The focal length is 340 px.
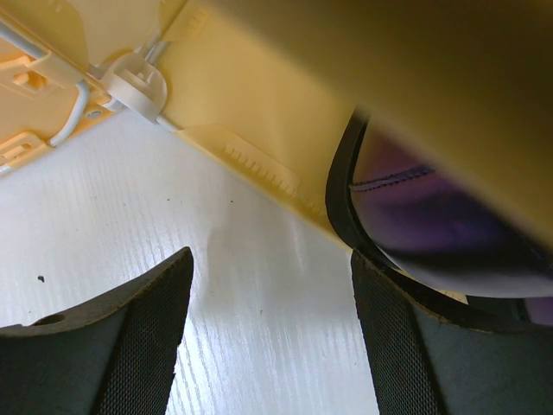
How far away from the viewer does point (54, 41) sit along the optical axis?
10.8 cm

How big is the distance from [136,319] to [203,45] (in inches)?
5.37

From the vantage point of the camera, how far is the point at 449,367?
0.065 metres

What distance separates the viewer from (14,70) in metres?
0.107

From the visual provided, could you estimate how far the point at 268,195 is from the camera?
0.171 meters

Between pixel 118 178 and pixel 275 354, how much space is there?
12.0 cm

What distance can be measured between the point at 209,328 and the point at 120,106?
11.6 cm

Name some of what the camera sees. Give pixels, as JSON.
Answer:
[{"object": "purple shoe", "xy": [416, 203]}]

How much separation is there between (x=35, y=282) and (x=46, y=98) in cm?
9.5

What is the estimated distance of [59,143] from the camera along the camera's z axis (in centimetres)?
16.9

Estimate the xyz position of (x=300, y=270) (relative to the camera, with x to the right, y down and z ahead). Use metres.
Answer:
(0.013, 0.031, 0.172)

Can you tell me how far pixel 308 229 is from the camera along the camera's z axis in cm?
17.2

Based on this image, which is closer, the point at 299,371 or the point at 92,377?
the point at 92,377

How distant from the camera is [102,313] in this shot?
80mm

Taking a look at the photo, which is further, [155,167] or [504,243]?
[155,167]

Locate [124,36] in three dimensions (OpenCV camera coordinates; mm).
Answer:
(-61, -70, 136)

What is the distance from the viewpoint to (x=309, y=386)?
0.562 ft
